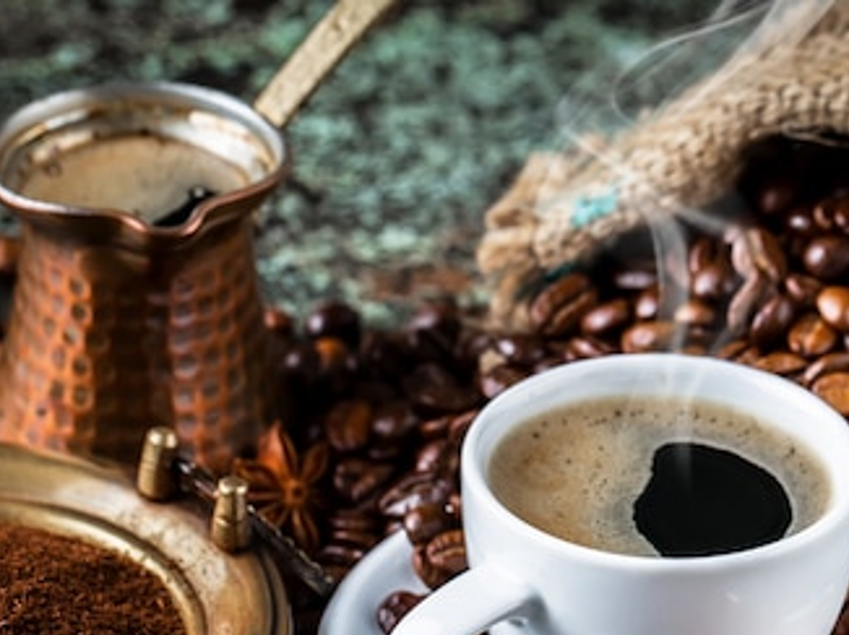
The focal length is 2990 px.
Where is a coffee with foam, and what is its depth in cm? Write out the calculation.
Position in the image: (657, 477)
Edge pixels: (490, 467), (826, 487)
Size in the image = sqrt((826 - 490)**2 + (487 - 467)**2) = 337 px
Real size ~ 6.3 cm
Depth = focal length * real size / size in the image = 2990 * 6.3 / 337 = 55.9 cm
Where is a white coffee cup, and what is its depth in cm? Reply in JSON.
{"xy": [634, 605], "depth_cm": 52.2}
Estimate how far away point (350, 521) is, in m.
0.622
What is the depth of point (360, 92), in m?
0.861
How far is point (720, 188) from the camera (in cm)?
65.8
